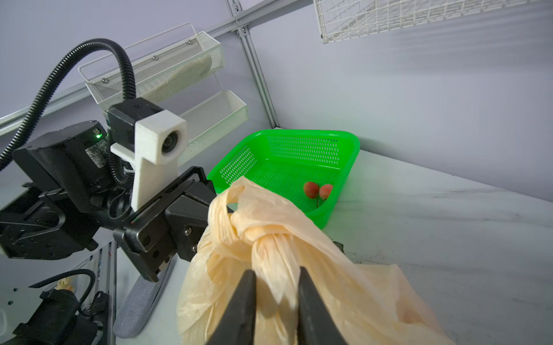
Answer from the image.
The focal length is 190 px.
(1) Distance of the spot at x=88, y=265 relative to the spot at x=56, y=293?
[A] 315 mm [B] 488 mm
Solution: A
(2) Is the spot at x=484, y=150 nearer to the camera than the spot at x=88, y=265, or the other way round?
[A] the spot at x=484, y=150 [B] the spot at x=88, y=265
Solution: A
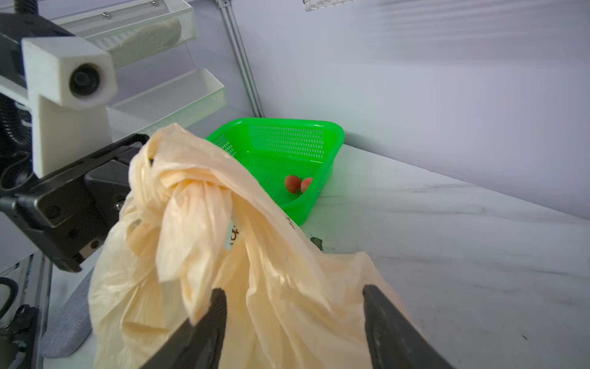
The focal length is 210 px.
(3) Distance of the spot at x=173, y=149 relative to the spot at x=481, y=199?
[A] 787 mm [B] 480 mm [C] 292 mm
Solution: B
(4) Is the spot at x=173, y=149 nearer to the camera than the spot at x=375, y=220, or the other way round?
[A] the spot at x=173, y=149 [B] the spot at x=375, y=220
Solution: A
